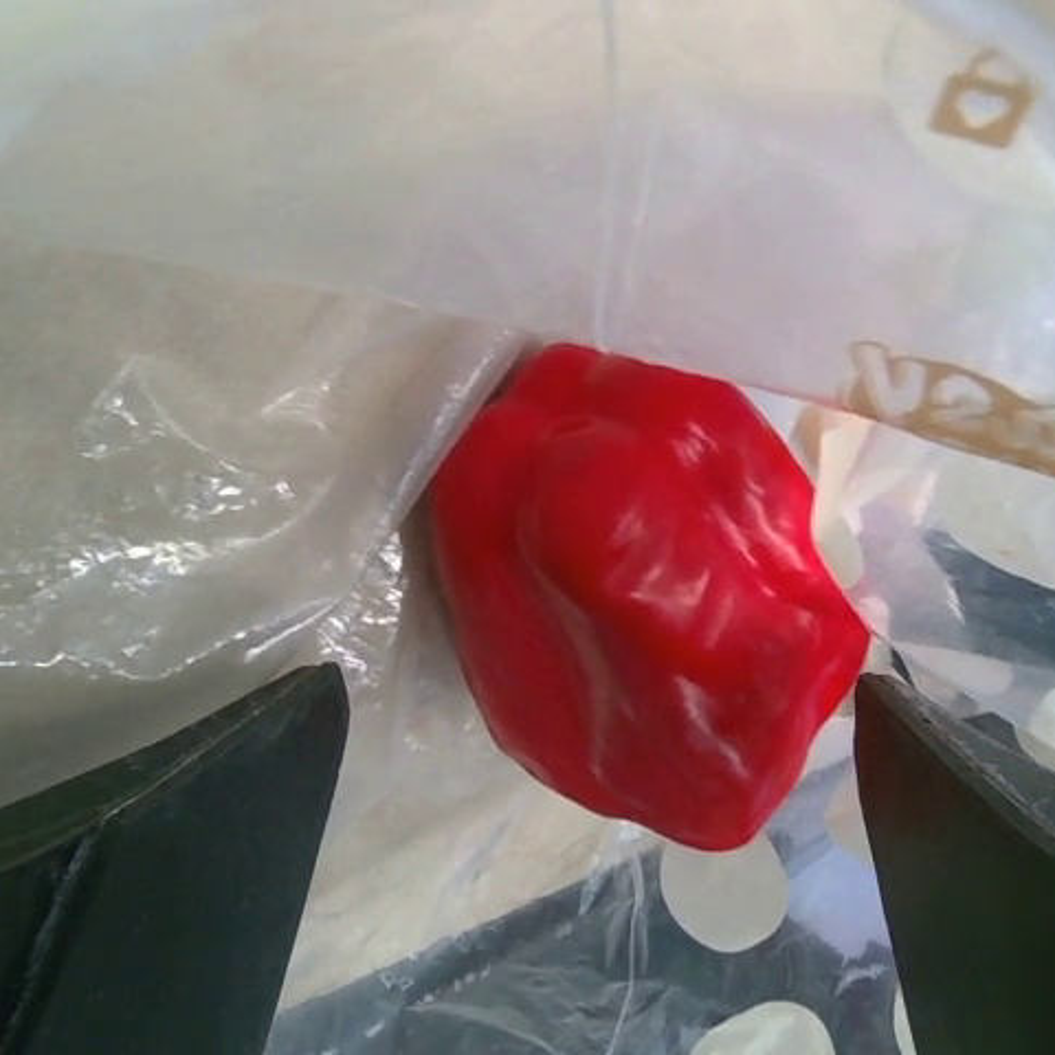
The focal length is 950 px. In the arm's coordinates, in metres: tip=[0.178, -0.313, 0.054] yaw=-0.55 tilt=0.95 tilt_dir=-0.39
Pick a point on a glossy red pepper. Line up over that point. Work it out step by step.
Glossy red pepper: at (660, 631)
Going straight down, the gripper lands at: (596, 688)
Error right in the picture ~ 0.006 m
Error up in the picture ~ 0.014 m
Picture right, in the arm's axes = (cos(yaw), sin(yaw)) = (cos(-0.55), sin(-0.55)) = (0.853, -0.523)
Picture up, in the arm's axes = (-sin(yaw), cos(yaw)) = (0.523, 0.853)
Move = error right * picture right + error up * picture up = 0.006 * (0.853, -0.523) + 0.014 * (0.523, 0.853) = (0.012, 0.009) m
Target = tip + move = (0.178, -0.313) + (0.012, 0.009) = (0.190, -0.304) m
Length of the move = sqrt(0.012**2 + 0.009**2) = 0.015 m
Lined up before the move (within 0.02 m)? 0.015 < 0.02, so yes
